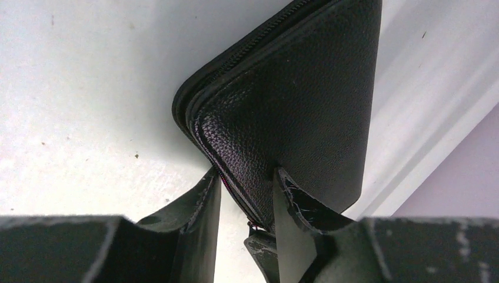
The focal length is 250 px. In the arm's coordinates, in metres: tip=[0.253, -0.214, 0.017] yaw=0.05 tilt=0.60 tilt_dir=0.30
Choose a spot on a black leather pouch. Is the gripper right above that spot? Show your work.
Black leather pouch: at (272, 105)
Going straight down, the gripper lands at: (248, 174)
Offset right in the picture ≈ 0.013 m
Offset up in the picture ≈ 0.044 m
Picture right, in the arm's axes = (cos(yaw), sin(yaw)) = (cos(0.05), sin(0.05)) = (0.999, 0.050)
Picture up, in the arm's axes = (-sin(yaw), cos(yaw)) = (-0.050, 0.999)
Move = offset right × picture right + offset up × picture up = 0.013 × (0.999, 0.050) + 0.044 × (-0.050, 0.999) = (0.011, 0.045) m
Goal = tip + move = (0.253, -0.214) + (0.011, 0.045) = (0.264, -0.169) m
Length of the move = √(0.011² + 0.045²) = 0.046 m
Lined up (within 0.02 m)? 0.046 ≥ 0.02, so no
